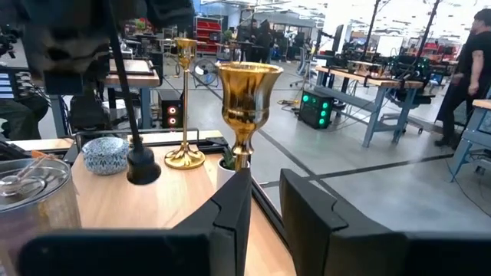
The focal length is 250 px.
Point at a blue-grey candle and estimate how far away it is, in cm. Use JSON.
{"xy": [107, 153], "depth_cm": 34.5}
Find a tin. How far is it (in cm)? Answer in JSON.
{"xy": [31, 191], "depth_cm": 18.0}
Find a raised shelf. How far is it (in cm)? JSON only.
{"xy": [115, 203], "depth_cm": 30.5}
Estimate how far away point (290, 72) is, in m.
5.903
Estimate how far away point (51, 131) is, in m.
2.253
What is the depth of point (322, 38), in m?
4.807
